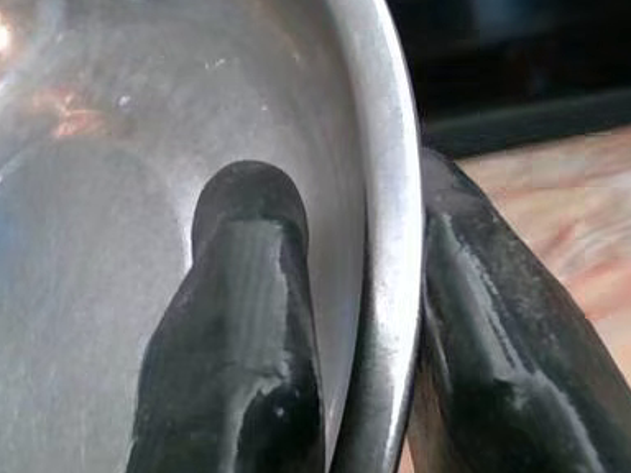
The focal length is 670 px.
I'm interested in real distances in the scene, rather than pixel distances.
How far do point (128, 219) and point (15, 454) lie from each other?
5.4 centimetres

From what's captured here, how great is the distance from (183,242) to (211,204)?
4.2 cm

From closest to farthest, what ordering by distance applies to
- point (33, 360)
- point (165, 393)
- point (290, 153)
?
point (165, 393) < point (290, 153) < point (33, 360)

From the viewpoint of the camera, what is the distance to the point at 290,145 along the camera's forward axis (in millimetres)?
113

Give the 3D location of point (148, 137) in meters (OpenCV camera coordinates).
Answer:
(-0.036, -0.021, 0.140)

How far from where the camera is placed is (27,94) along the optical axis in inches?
6.62

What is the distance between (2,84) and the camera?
171mm

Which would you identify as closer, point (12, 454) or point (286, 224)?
point (286, 224)

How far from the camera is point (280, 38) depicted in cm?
11.6

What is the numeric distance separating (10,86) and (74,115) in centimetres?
2.7

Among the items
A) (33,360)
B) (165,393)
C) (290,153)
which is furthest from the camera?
(33,360)

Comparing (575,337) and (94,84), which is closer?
(575,337)

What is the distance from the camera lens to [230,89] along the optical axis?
127mm

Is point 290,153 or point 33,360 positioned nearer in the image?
point 290,153

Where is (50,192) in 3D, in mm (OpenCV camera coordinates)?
(-65, -11, 157)

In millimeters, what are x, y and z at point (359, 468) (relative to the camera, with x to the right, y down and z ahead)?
(4, 22, 64)

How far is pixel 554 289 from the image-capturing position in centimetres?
6.7

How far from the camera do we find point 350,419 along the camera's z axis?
0.066 metres

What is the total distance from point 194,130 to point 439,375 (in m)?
0.084

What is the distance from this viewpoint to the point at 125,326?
12.8 centimetres

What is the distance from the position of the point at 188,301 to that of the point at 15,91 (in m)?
0.130

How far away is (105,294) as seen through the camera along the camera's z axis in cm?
13.3

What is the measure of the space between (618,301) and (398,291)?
0.455m
